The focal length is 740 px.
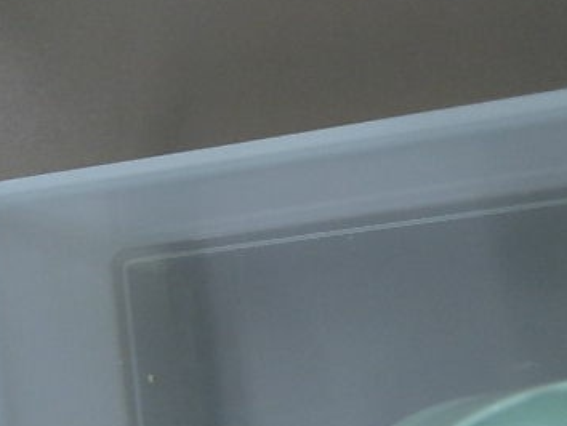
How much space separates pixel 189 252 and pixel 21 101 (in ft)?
0.356

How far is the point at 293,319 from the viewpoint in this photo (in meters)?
0.304

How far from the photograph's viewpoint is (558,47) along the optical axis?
30.4 cm

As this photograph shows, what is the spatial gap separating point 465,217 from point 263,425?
0.116 m

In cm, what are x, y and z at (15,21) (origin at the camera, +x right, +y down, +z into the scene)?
(-12.5, -8.9, 34.7)

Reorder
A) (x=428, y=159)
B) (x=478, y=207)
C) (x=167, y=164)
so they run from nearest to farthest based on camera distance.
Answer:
1. (x=167, y=164)
2. (x=428, y=159)
3. (x=478, y=207)

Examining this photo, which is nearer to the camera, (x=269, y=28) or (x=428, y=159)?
(x=428, y=159)

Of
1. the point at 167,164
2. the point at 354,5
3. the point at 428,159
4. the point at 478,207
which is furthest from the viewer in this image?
the point at 354,5

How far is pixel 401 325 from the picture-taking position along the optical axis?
29.7 cm

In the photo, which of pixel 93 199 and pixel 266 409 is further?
pixel 266 409

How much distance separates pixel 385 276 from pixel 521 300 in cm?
5.2

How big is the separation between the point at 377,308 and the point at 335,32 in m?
0.116

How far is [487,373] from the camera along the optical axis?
289 mm

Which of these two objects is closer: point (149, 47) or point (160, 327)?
point (160, 327)

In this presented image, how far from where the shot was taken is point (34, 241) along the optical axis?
25.5 cm

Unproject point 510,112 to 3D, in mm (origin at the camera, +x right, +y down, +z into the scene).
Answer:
(61, -27, 206)

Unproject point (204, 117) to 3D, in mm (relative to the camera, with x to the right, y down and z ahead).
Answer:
(-34, -41, 324)

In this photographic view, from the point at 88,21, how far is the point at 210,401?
17.9 centimetres

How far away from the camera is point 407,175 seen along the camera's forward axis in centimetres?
26.2

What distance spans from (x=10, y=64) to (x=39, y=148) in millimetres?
43

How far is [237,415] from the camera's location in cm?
30.2

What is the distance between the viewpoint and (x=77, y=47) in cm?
33.9

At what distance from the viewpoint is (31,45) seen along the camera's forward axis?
1.128 feet
